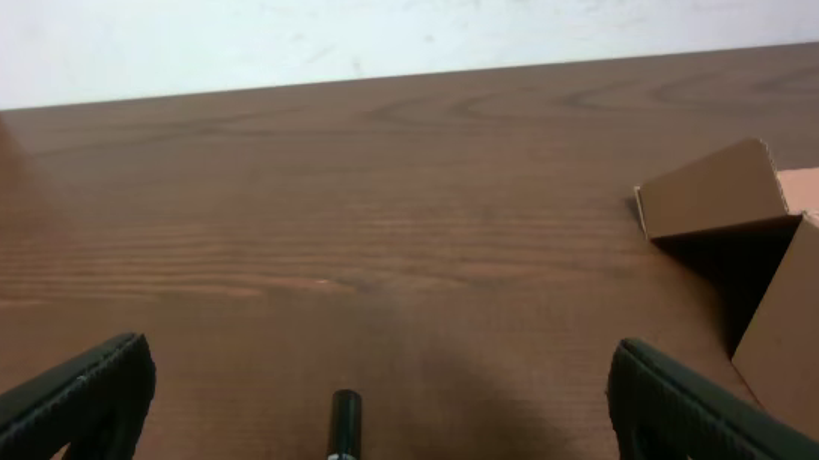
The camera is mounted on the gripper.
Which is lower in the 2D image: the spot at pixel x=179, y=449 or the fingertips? the spot at pixel x=179, y=449
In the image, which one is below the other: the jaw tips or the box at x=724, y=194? the jaw tips
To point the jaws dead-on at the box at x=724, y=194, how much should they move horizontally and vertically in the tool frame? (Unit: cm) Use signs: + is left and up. -18, -4
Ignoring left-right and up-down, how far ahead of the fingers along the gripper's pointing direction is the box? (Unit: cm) 15
